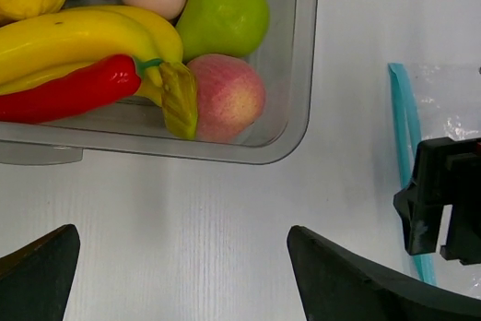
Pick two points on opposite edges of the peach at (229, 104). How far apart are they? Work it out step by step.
Actual size ≈ 6.6 cm
Endpoints: (223, 56), (234, 137)
Size in pixels = √((234 - 223)² + (137 - 56)²) = 82 px
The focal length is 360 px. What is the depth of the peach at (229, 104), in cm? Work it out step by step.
Distance = focal length × actual size / size in pixels = 360 × 6.6 / 82 = 29.0 cm
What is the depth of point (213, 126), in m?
0.291
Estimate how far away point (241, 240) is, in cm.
35.4
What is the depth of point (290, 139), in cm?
27.1
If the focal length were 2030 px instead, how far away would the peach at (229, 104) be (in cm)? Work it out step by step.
Distance = focal length × actual size / size in pixels = 2030 × 6.6 / 82 = 163.4 cm
